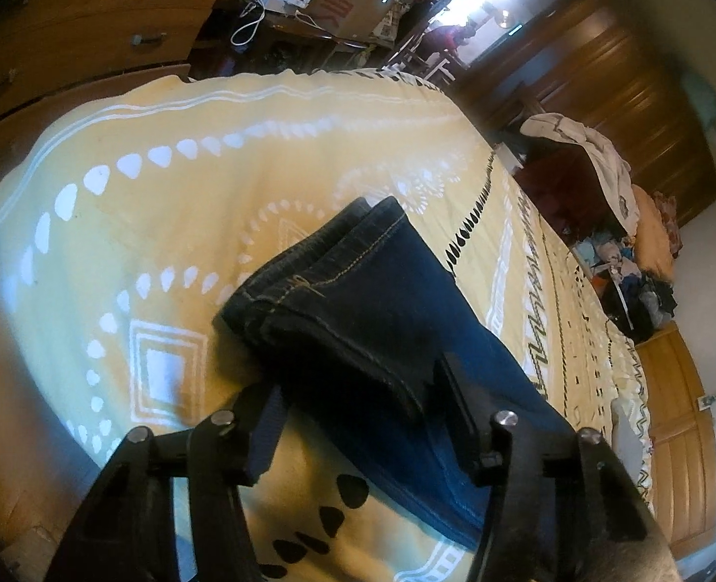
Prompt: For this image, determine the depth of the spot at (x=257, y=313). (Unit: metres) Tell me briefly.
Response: The scene depth at the spot at (x=257, y=313) is 0.116 metres.

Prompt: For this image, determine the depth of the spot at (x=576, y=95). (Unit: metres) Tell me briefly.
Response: The scene depth at the spot at (x=576, y=95) is 1.346 metres.

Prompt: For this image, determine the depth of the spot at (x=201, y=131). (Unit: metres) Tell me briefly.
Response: The scene depth at the spot at (x=201, y=131) is 0.164 metres.

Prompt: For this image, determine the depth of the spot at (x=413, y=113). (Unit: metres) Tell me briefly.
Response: The scene depth at the spot at (x=413, y=113) is 0.506 metres.

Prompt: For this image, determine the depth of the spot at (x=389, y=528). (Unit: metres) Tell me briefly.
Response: The scene depth at the spot at (x=389, y=528) is 0.126 metres.

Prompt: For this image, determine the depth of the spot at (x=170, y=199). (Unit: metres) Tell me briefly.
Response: The scene depth at the spot at (x=170, y=199) is 0.133 metres.

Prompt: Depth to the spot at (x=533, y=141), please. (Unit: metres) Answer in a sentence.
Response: The spot at (x=533, y=141) appears at a camera distance of 1.413 metres.

